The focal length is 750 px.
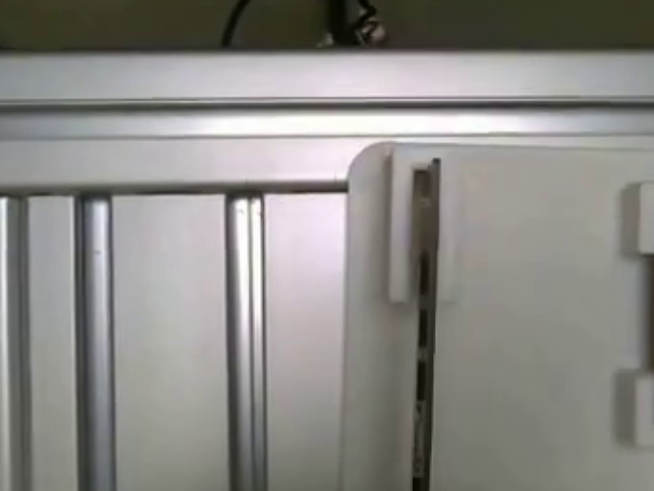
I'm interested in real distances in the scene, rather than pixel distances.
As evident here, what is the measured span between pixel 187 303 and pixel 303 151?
1.98 inches

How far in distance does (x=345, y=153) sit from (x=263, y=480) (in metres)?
0.089

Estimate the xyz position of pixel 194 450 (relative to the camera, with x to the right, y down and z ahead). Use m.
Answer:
(-0.035, 0.054, 0.198)

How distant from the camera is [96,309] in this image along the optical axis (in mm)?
200

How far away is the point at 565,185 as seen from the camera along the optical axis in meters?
0.189

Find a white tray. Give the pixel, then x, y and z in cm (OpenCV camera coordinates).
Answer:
(556,461), at (5.8, 5.5, 18.6)

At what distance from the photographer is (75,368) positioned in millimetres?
200

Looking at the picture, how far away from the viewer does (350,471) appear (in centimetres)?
19.1

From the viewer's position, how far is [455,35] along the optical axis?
105.1 centimetres

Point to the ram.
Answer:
[423, 343]

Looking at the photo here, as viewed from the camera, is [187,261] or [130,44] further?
[130,44]

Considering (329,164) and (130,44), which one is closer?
(329,164)

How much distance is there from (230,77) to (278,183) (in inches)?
1.22

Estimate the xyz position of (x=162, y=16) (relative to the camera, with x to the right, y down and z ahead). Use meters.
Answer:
(-0.231, -0.322, 1.070)

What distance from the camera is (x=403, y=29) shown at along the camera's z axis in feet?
3.454

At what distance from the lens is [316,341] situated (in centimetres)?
19.7

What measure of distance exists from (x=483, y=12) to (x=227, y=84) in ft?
3.068

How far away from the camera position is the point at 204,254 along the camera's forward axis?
0.199m
